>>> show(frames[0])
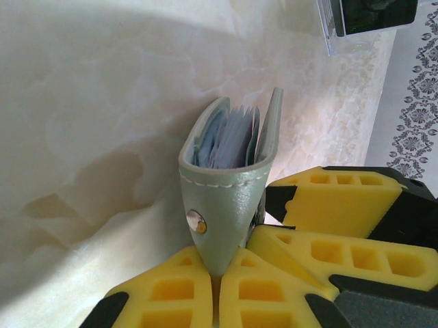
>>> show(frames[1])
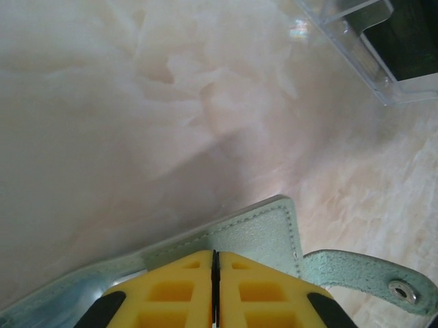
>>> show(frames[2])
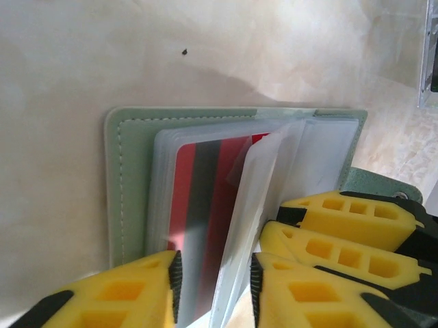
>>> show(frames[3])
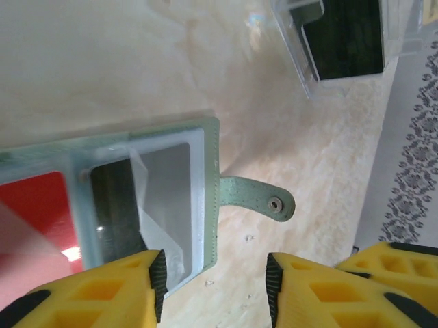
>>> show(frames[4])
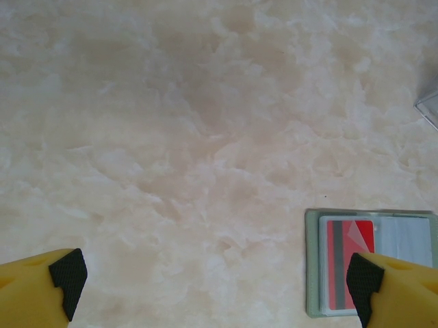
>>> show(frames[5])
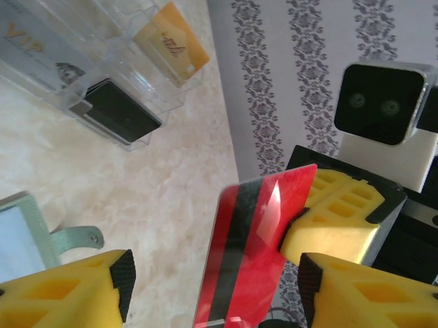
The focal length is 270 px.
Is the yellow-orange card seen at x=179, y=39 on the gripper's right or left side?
left

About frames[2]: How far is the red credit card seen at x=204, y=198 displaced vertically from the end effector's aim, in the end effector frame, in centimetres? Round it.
up: 2 centimeters

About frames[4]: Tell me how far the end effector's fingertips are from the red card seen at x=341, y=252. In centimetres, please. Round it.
22 centimeters

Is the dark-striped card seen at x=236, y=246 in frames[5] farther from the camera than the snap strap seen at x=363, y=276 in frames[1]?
nope

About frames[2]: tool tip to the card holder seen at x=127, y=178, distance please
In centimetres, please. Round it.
4 centimeters

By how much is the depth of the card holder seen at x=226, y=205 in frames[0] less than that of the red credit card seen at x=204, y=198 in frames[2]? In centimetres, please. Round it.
3 centimeters

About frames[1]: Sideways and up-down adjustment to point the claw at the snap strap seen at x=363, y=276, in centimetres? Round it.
right: 6 centimeters, down: 2 centimeters

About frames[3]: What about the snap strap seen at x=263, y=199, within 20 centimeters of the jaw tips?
yep

